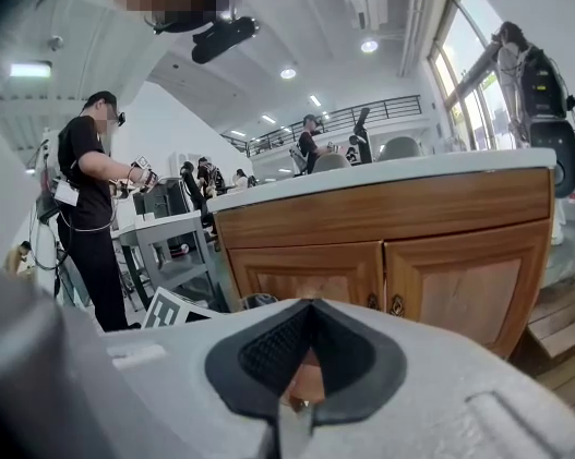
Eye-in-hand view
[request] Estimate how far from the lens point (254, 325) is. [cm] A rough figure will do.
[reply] 8 cm.
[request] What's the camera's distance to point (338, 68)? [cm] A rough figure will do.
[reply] 382 cm.
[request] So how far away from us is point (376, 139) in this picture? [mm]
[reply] 4718 mm.
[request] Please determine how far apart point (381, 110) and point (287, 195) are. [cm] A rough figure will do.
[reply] 645 cm.
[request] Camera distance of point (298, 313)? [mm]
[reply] 94 mm.
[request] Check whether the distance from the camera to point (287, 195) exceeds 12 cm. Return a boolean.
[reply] True
